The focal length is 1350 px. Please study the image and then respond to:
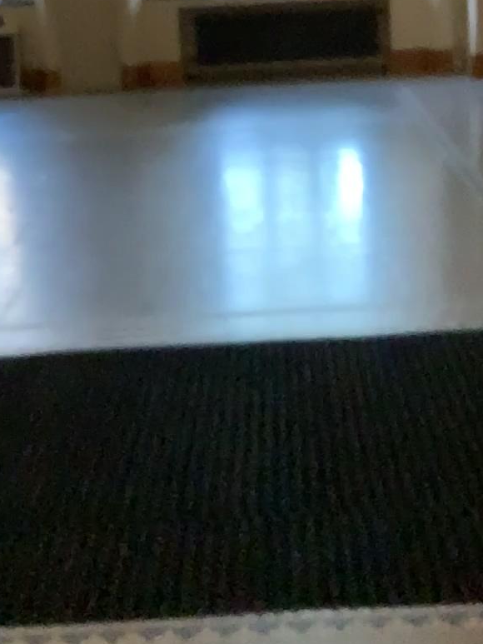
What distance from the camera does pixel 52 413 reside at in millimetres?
4301

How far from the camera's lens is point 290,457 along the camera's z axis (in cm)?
385

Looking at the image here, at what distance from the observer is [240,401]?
435 cm

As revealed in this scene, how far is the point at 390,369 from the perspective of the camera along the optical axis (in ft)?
14.9

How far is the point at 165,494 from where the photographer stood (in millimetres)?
3643

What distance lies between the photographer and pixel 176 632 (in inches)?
116
